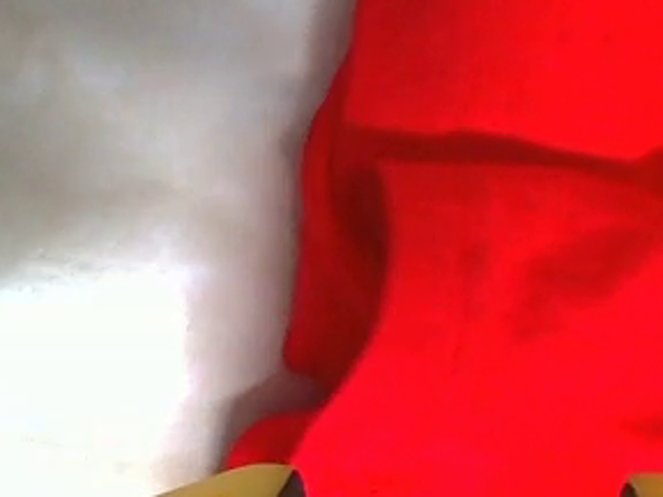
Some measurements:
Question: Give me the range from the camera to the point at column 595, row 258. No need to be exact. Tell me briefly.
Answer: Roughly 0.15 m.

Question: Give me the range from the camera to the point at column 210, row 440. No need to be exact. Tell me briefly.
Answer: Roughly 0.14 m.

Question: Give me the range from the camera to the point at column 468, row 196. No need to be exact. Tell me briefly.
Answer: Roughly 0.14 m.

Question: Give me the range from the camera to the point at column 627, row 153. No need to be exact. Tell me briefly.
Answer: Roughly 0.15 m.

Question: Give me the range from the camera to the point at column 456, row 28. No need to be exact. Tell me briefly.
Answer: Roughly 0.12 m.

Question: Give me the range from the camera to the point at column 484, row 217. No need to be exact. Tell me briefly.
Answer: Roughly 0.14 m.

Question: Report the point-to-point distance between the point at column 627, row 153 and the point at column 484, row 217. No need to be exact. Tell me briefly.
Answer: Somewhere around 0.03 m.

Question: At what distance from the camera does the point at column 601, row 486 appear? No need to be exact. Tell me briefly.
Answer: It's roughly 0.17 m from the lens.

